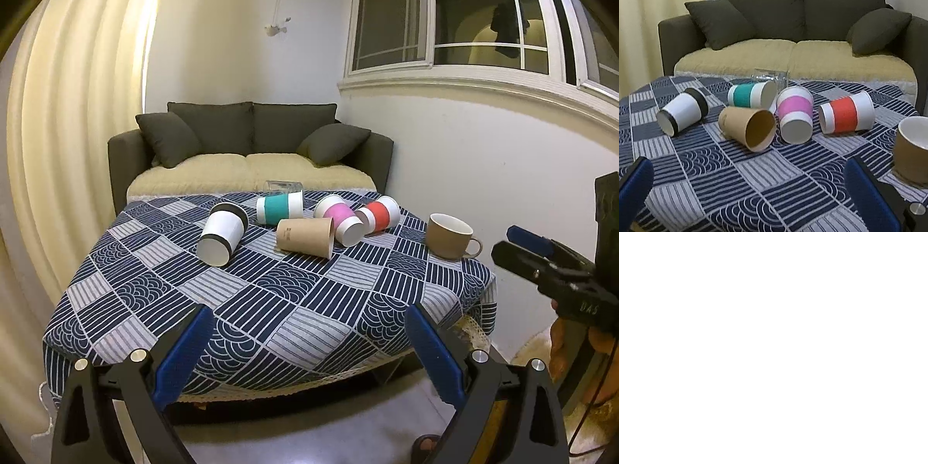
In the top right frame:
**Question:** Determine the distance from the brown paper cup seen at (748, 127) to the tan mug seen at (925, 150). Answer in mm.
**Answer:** 272 millimetres

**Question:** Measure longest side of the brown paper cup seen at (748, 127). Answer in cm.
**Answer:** 9.8 centimetres

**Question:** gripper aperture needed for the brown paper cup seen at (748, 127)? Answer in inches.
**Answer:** 2.4 inches

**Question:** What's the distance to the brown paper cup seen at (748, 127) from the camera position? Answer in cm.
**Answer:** 38.5 centimetres

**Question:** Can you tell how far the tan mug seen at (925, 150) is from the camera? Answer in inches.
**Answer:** 8.9 inches

